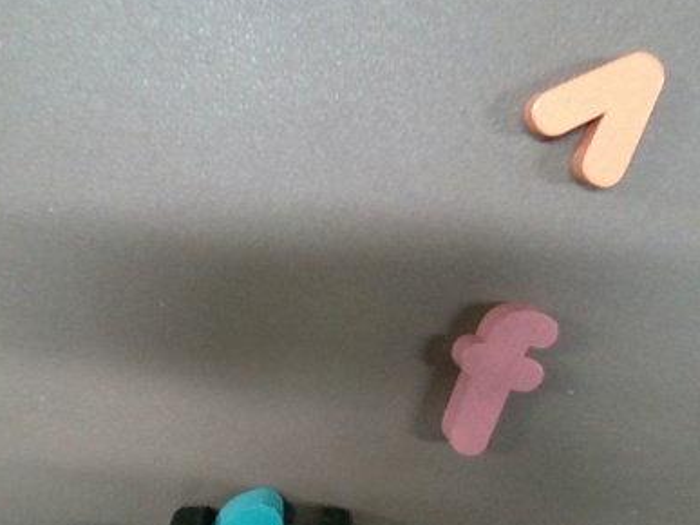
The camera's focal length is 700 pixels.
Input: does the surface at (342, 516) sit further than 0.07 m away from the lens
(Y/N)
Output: Y
